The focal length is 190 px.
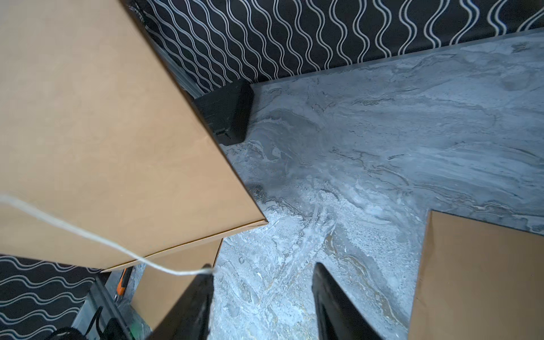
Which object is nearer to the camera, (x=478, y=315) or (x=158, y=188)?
(x=158, y=188)

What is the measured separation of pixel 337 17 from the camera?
0.414 metres

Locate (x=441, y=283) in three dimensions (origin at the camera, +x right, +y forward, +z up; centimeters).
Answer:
(21.7, 23.1, -13.4)

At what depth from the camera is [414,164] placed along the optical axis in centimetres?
30.3

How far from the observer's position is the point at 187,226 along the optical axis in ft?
0.710

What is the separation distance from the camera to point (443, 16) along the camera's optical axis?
1.138 ft

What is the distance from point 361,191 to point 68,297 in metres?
0.879

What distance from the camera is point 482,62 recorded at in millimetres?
315

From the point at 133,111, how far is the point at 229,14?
0.527 m

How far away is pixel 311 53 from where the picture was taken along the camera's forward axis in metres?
0.508

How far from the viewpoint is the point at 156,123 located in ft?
0.385

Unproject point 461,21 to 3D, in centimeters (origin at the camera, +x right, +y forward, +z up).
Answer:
(35.9, 34.4, 24.4)

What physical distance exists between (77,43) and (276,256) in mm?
357

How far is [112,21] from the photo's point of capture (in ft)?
0.266

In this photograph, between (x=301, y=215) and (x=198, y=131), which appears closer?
(x=198, y=131)

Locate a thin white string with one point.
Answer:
(87, 234)

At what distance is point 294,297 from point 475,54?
49.3 cm

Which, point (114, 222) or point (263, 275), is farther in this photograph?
point (263, 275)
